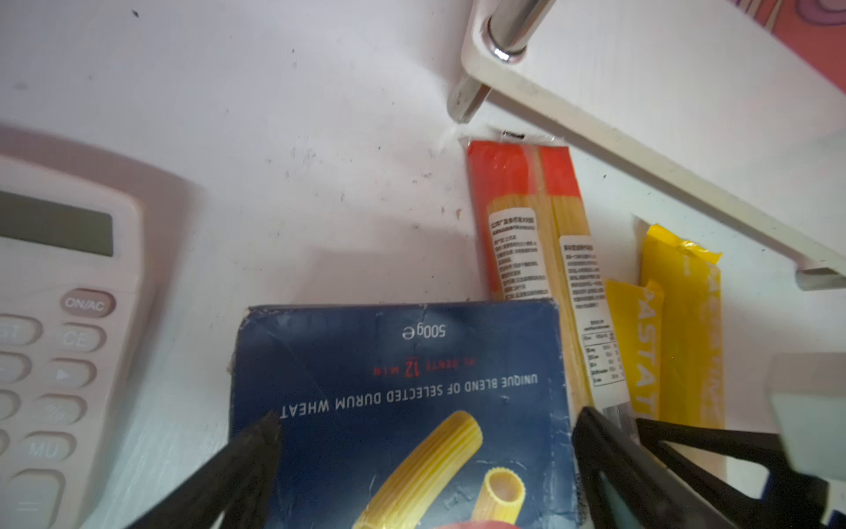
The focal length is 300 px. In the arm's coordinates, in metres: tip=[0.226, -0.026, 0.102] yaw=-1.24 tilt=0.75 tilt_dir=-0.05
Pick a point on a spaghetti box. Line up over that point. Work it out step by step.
Spaghetti box: pixel (418, 397)
Where the gripper would land: (401, 410)
Offset right in the image: about 0.008 m
Offset up in the image: about 0.005 m
Image right, in the arm's axes = (cos(yaw), sin(yaw)) = (cos(-1.24), sin(-1.24)) = (0.325, -0.946)
Image up, in the arm's axes = (-sin(yaw), cos(yaw)) = (0.946, 0.325)
Move = offset right * image right + offset up * image up = 0.008 * (0.325, -0.946) + 0.005 * (0.946, 0.325) = (0.007, -0.006) m
Target = tip + move = (0.226, -0.026) + (0.007, -0.006) = (0.233, -0.032) m
Distance to move = sqrt(0.007^2 + (-0.006)^2) = 0.009 m
Lined up already (within 0.02 m)? 0.009 < 0.02, so yes
